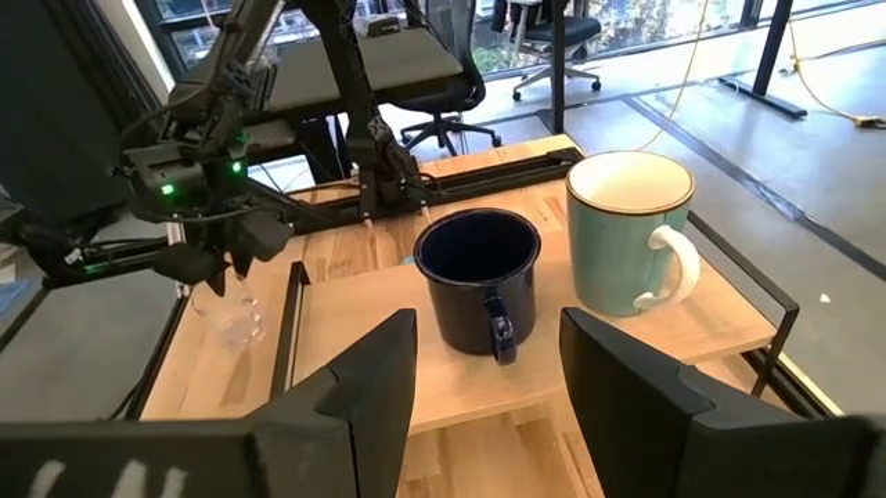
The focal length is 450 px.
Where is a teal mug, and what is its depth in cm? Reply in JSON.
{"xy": [631, 187], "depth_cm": 34.4}
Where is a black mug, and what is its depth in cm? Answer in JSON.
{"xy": [478, 248], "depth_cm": 41.1}
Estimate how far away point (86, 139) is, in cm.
246.5
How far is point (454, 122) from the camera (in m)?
3.14
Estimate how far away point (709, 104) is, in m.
3.23
